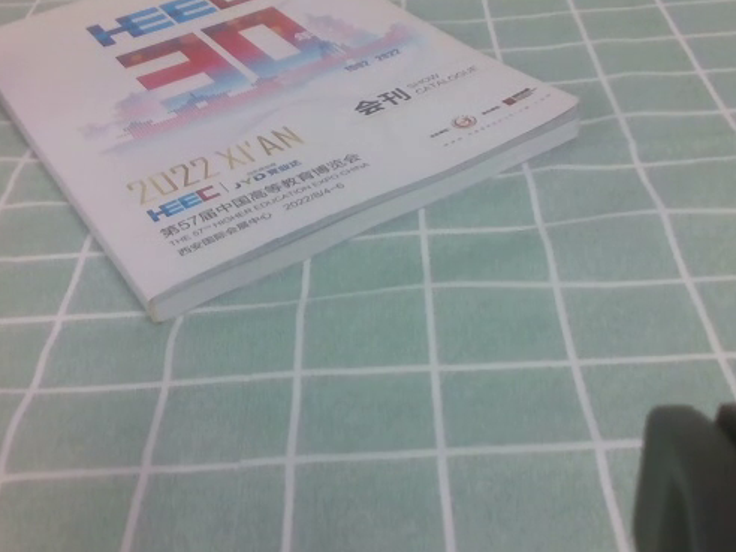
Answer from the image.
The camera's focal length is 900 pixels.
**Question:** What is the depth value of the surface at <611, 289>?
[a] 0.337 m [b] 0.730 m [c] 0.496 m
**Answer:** a

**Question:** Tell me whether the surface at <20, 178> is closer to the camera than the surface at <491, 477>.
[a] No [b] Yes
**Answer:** a

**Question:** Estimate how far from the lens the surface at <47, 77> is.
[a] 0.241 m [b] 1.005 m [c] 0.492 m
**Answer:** c

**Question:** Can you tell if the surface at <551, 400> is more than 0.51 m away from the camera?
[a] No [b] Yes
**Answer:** a

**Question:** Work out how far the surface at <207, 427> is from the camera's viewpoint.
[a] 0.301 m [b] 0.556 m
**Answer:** a

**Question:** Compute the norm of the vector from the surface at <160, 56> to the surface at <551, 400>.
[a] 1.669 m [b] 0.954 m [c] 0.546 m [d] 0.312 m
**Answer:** d

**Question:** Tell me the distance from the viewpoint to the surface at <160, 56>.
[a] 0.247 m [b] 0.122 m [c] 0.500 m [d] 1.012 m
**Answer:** c

